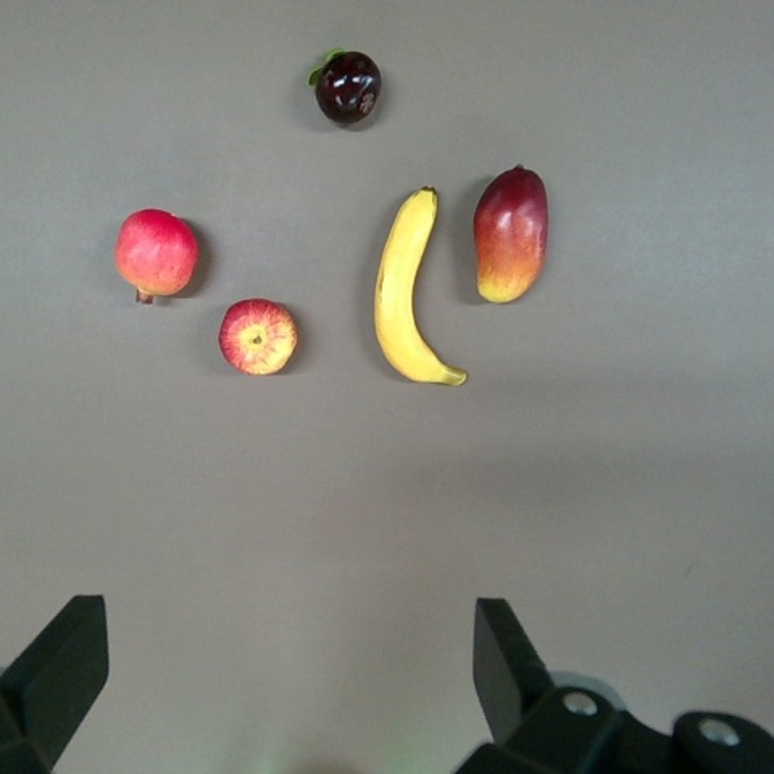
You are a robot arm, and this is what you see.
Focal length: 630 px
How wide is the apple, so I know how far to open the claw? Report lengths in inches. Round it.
3 inches or so.

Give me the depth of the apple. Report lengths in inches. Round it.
That's 23 inches.

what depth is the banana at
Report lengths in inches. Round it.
Close to 23 inches.

